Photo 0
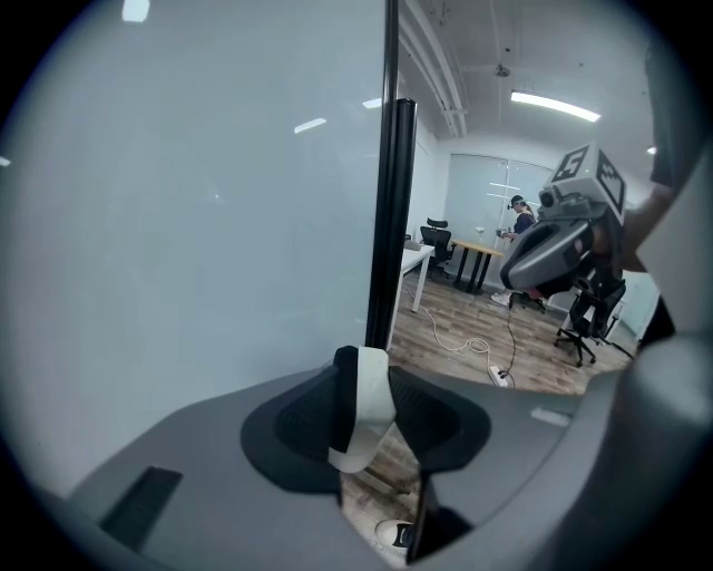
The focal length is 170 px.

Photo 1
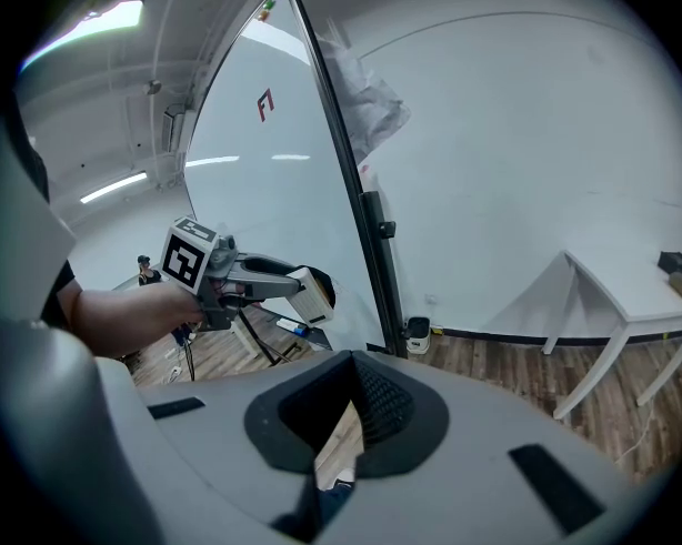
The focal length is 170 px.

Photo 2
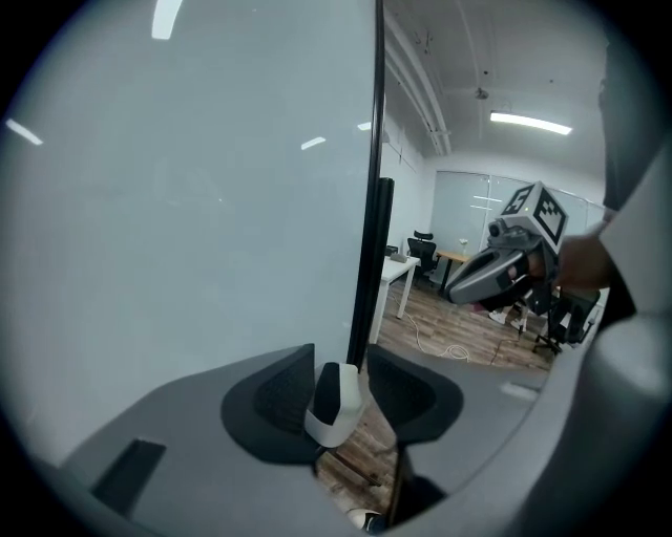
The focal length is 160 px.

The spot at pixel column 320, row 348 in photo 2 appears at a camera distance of 16.3 cm.
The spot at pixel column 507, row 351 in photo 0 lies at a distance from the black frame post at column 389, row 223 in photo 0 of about 207.0 cm.
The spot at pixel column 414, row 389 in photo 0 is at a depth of 7.3 cm.
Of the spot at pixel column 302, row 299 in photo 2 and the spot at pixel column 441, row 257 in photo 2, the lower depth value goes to the spot at pixel column 302, row 299 in photo 2.
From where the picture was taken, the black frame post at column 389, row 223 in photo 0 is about 13.7 cm away.
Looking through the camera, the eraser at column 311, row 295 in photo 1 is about 27.3 cm away.
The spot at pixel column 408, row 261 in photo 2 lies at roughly 154.7 cm from the camera.
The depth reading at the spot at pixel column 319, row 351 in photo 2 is 16.3 cm.
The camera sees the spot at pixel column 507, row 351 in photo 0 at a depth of 134.6 cm.
